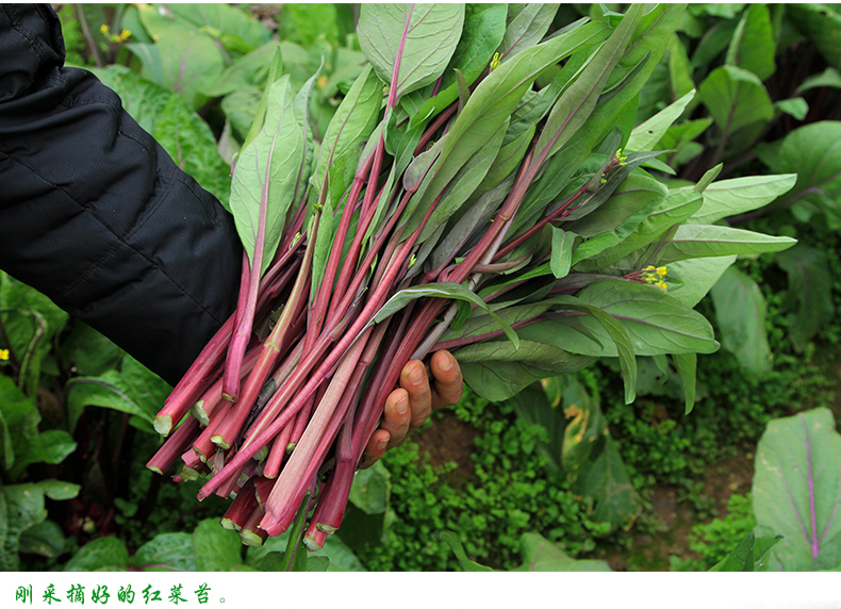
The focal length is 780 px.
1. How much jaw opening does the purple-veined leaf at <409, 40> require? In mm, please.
81 millimeters.
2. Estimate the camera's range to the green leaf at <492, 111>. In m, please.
0.571 meters.
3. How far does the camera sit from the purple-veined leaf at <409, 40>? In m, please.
0.624 meters.
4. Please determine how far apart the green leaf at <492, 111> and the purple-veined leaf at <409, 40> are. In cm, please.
10.7 centimeters.
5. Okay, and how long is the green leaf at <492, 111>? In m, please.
0.198 meters.
